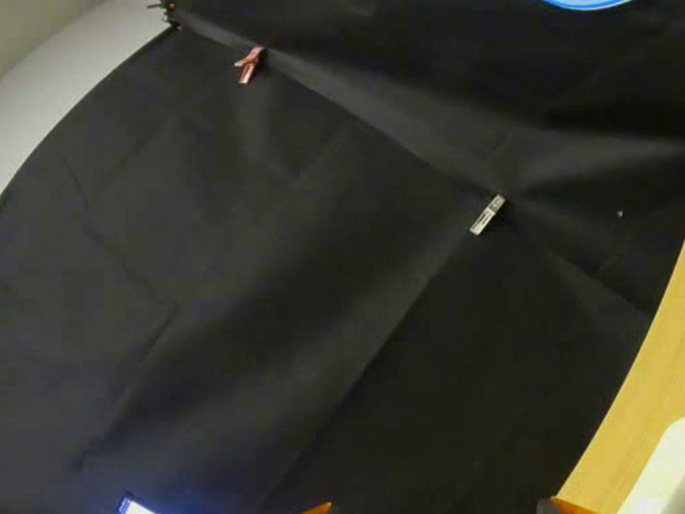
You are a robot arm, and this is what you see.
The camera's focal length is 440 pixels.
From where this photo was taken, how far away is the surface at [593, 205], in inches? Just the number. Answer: 31.2
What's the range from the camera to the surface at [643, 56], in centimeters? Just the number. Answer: 47.8
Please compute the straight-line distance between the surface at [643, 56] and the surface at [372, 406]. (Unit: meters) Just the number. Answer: 0.873
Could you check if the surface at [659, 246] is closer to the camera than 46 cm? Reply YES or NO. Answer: NO
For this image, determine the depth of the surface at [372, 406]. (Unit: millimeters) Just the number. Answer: 851
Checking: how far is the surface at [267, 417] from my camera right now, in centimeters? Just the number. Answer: 86.1
